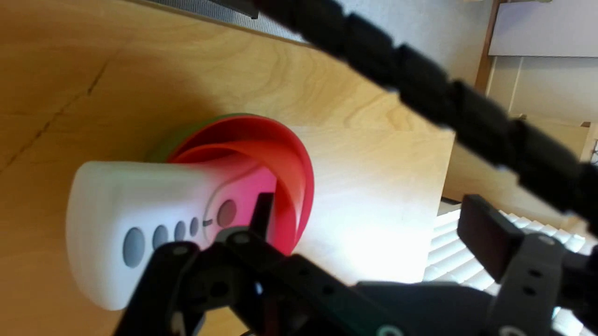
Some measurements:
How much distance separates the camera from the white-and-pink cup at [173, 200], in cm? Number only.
14.8
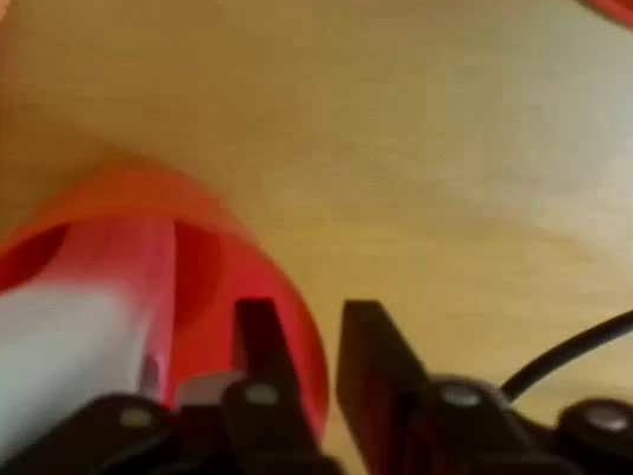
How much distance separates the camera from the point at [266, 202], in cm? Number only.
24.5
